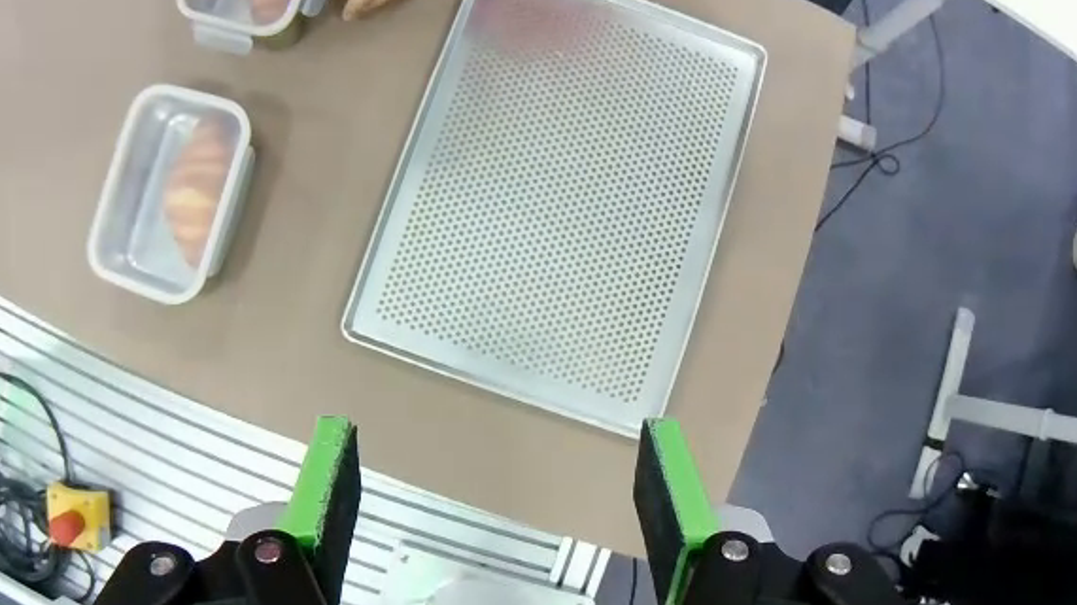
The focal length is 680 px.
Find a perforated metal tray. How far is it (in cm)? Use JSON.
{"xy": [539, 258], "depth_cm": 63.1}
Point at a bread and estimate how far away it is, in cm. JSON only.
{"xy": [203, 165], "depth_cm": 59.9}
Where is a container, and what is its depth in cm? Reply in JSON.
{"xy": [135, 250], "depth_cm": 62.0}
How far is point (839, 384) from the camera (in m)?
1.513
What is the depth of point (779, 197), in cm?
63.9
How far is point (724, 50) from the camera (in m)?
0.650
